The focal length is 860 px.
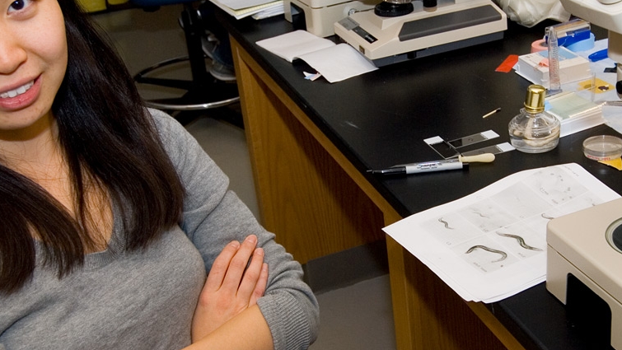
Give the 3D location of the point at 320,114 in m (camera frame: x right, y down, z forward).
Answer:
(0.02, -0.11, 1.58)

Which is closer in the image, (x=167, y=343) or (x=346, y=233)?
(x=167, y=343)

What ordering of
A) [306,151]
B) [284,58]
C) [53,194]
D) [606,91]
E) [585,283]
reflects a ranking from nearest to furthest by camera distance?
1. [585,283]
2. [53,194]
3. [606,91]
4. [284,58]
5. [306,151]

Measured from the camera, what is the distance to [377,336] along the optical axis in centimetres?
225

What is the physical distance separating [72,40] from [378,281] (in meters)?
1.44

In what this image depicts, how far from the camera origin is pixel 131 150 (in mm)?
1226

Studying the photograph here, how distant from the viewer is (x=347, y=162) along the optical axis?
1.50 meters

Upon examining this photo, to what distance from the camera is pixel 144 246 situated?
3.87 ft

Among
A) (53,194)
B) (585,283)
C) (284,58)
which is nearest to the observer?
(585,283)

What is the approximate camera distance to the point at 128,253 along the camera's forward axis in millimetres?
1165

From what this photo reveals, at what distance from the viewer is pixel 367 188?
1.45 metres

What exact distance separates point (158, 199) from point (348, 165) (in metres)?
0.41

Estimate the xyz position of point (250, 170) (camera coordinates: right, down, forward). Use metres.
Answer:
(-0.21, -0.02, 3.07)

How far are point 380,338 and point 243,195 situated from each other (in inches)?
33.3

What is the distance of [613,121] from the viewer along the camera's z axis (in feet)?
4.61

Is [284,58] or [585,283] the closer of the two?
[585,283]

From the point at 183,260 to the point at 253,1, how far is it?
3.46 feet

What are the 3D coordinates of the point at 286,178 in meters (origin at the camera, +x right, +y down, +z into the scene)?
(-0.06, 0.01, 2.34)

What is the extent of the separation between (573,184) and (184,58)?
2.63 meters

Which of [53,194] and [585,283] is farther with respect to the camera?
[53,194]

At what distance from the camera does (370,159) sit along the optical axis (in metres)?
1.40

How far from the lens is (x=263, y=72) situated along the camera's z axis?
2.02m

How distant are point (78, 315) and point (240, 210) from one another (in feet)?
0.99
